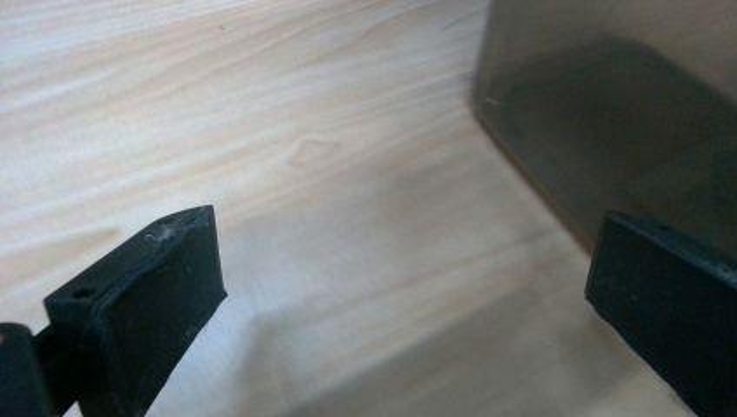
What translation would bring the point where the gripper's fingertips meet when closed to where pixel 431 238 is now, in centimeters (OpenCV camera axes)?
(1.3, 0.3, 2.1)

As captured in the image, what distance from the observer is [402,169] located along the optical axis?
14.9cm

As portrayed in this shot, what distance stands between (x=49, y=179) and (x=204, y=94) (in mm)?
65

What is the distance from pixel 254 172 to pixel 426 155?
6.8cm

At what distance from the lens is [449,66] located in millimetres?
183

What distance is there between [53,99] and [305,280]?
13.5 centimetres

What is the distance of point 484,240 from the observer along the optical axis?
0.445 ft

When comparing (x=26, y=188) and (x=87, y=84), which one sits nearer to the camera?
(x=26, y=188)

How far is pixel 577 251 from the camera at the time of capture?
13.6 centimetres

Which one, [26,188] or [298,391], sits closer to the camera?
[298,391]

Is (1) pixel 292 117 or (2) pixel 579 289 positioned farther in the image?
(1) pixel 292 117

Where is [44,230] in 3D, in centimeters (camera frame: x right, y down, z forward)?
(-11.0, 0.7, 12.7)

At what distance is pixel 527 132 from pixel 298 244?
101mm

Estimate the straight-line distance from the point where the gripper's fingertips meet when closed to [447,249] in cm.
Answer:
2.7

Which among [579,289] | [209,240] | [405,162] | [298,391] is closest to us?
[209,240]

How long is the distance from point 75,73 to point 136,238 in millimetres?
143

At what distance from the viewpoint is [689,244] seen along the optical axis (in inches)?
2.76

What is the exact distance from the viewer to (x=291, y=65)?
6.96 inches

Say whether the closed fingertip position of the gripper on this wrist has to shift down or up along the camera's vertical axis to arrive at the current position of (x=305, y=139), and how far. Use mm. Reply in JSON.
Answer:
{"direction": "up", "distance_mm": 36}

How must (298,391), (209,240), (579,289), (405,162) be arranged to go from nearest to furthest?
(209,240) → (298,391) → (579,289) → (405,162)

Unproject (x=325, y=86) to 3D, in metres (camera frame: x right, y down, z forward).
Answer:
(-0.019, -0.056, 0.171)

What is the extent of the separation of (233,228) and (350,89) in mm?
82

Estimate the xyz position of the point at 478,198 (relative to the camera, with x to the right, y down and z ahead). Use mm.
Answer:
(42, -4, 145)

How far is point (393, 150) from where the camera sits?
0.154m

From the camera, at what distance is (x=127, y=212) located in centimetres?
13.2

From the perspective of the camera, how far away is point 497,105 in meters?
0.163

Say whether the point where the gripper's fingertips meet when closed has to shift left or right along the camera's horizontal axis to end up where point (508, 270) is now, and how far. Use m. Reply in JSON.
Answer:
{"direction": "right", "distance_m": 0.039}
